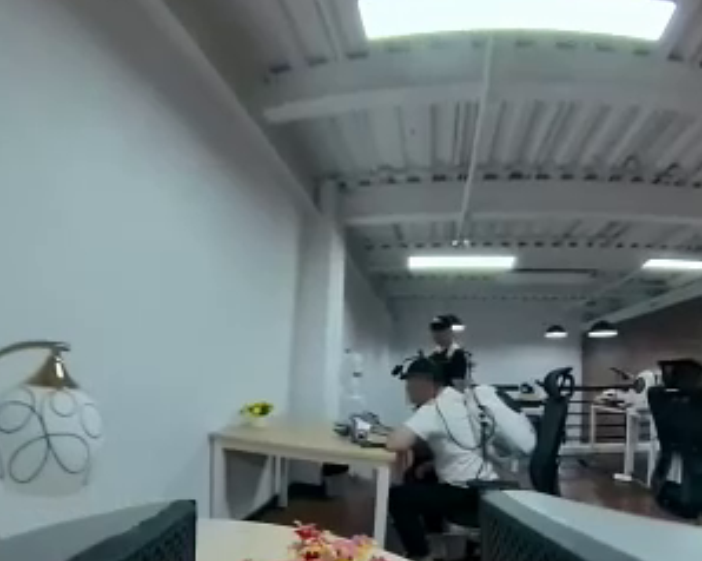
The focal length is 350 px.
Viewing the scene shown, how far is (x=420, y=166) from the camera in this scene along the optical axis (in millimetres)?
3267

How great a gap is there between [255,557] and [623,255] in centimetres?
611.9

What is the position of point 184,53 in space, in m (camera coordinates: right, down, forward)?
(-0.777, -1.104, 1.489)

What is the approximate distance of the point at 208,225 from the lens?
5.982ft

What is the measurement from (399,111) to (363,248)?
2880 mm

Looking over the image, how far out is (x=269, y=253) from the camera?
2568mm

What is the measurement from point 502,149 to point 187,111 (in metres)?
2.475

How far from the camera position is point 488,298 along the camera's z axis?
5.464 meters

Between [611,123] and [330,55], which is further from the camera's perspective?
[611,123]

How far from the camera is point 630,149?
2.584 m

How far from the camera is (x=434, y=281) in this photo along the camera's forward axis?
5.589 meters

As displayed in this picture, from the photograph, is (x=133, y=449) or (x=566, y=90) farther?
(x=566, y=90)

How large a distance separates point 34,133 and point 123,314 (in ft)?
2.360

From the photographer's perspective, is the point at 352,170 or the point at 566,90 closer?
the point at 566,90

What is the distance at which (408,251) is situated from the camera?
529.8 centimetres

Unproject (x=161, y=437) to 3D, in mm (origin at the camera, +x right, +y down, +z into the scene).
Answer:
(-866, 696, 1397)

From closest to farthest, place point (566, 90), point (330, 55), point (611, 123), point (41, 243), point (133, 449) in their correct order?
point (41, 243)
point (133, 449)
point (566, 90)
point (330, 55)
point (611, 123)

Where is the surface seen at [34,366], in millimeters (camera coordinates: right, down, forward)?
(-971, 236, 849)

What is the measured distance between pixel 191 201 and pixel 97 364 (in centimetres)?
90.5

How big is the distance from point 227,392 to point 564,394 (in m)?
1.890

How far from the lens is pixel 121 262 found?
4.064 feet

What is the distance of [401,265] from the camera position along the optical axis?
5377 millimetres

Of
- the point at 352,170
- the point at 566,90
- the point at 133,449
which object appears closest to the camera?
the point at 133,449
